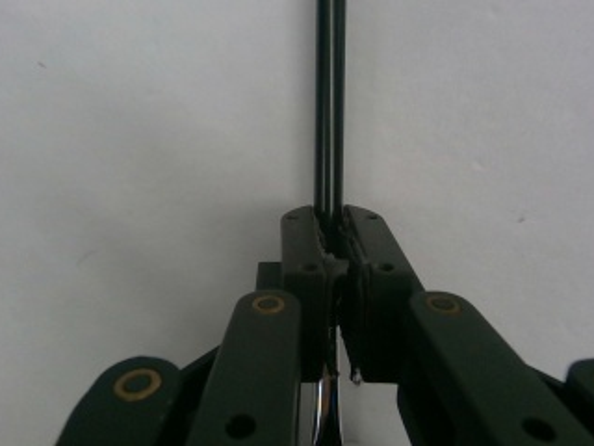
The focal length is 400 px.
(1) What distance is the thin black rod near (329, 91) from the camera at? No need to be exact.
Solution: Around 10 cm.
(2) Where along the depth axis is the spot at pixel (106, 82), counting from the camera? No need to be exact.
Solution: Around 12 cm.
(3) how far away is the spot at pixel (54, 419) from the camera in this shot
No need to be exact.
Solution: Around 12 cm.
